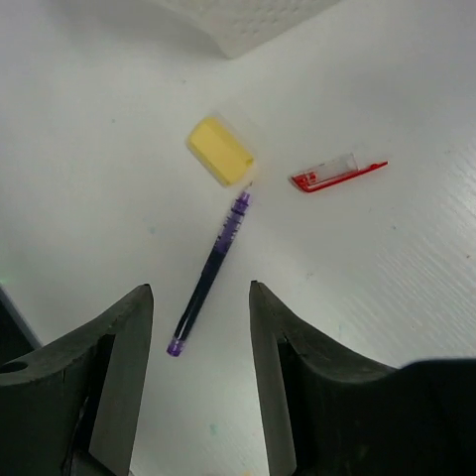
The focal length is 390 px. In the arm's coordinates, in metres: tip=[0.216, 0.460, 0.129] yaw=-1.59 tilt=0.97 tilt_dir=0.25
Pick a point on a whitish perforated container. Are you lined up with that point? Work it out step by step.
Whitish perforated container: pixel (239, 25)
Spot straight below the gripper: (263, 279)
Gap right in the image ≈ 0.001 m
Gap up in the image ≈ 0.134 m
Image right, in the arm's axes = (cos(yaw), sin(yaw)) = (cos(-1.59), sin(-1.59)) = (-0.019, -1.000)
Image up, in the arm's axes = (-sin(yaw), cos(yaw)) = (1.000, -0.019)
Move = gap right × image right + gap up × image up = 0.001 × (-0.019, -1.000) + 0.134 × (1.000, -0.019) = (0.134, -0.004) m
New position = tip + move = (0.216, 0.460) + (0.134, -0.004) = (0.350, 0.456) m
Distance to move = √(0.134² + (-0.004)²) = 0.134 m
Lined up (within 0.02 m)? 0.134 ≥ 0.02, so no
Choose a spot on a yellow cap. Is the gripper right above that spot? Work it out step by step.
Yellow cap: pixel (213, 143)
Spot straight below the gripper: (263, 279)
Gap right in the image ≈ -0.025 m
Gap up in the image ≈ 0.082 m
Image right, in the arm's axes = (cos(yaw), sin(yaw)) = (cos(-1.59), sin(-1.59)) = (-0.019, -1.000)
Image up, in the arm's axes = (-sin(yaw), cos(yaw)) = (1.000, -0.019)
Move = gap right × image right + gap up × image up = -0.025 × (-0.019, -1.000) + 0.082 × (1.000, -0.019) = (0.082, 0.023) m
New position = tip + move = (0.216, 0.460) + (0.082, 0.023) = (0.298, 0.483) m
Distance to move = √(0.082² + 0.023²) = 0.085 m
Lined up (within 0.02 m)? 0.085 ≥ 0.02, so no
